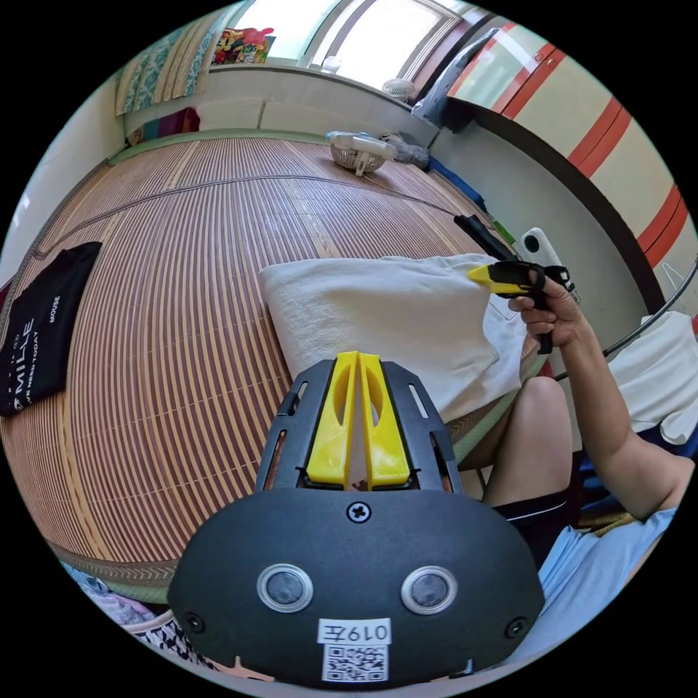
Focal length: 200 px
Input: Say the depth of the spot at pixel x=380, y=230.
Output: 542 millimetres, roughly.
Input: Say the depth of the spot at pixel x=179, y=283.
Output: 266 millimetres, roughly.
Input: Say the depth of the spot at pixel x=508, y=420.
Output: 552 millimetres, roughly.
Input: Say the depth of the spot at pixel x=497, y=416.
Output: 470 millimetres, roughly.
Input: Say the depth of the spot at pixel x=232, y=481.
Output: 199 millimetres, roughly.
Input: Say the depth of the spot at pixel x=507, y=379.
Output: 442 millimetres, roughly.
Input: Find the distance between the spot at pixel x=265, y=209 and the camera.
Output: Approximately 418 millimetres.
